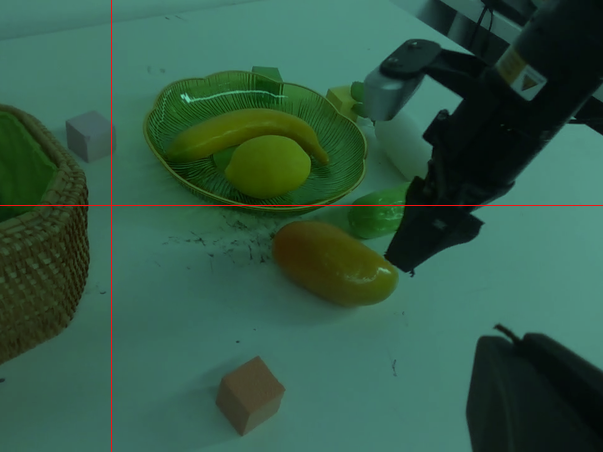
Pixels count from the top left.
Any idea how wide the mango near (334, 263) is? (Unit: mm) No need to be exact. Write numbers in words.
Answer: sixty-one millimetres
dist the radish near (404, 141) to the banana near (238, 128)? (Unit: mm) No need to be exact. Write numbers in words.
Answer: one hundred ninety-seven millimetres
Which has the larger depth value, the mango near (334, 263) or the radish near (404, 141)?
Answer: the radish
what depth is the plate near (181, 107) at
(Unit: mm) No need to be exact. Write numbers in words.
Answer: six hundred sixty-two millimetres
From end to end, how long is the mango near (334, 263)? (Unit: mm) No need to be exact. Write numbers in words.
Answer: one hundred eighteen millimetres
